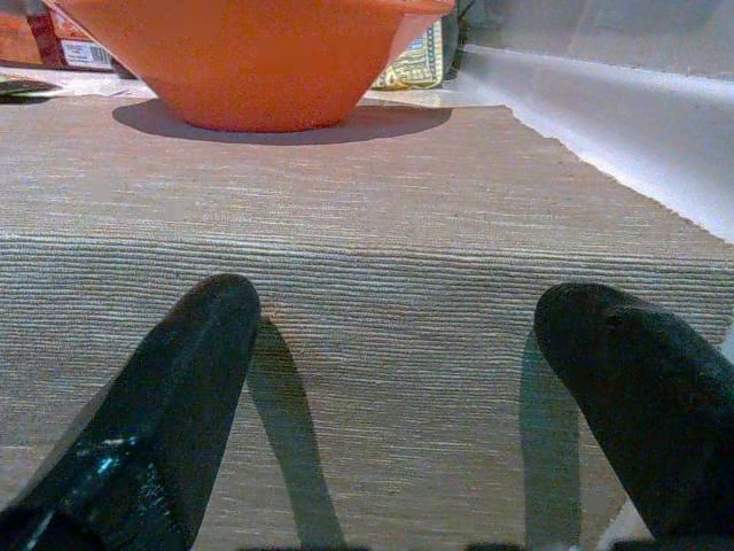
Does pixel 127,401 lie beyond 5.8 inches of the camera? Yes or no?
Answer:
No.
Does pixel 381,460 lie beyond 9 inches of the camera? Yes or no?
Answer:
No.
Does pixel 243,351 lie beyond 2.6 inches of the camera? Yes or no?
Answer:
Yes.
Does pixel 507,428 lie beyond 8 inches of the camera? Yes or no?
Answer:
No.
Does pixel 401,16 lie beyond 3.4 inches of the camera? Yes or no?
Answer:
Yes.
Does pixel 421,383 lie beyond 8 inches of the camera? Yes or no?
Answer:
No.
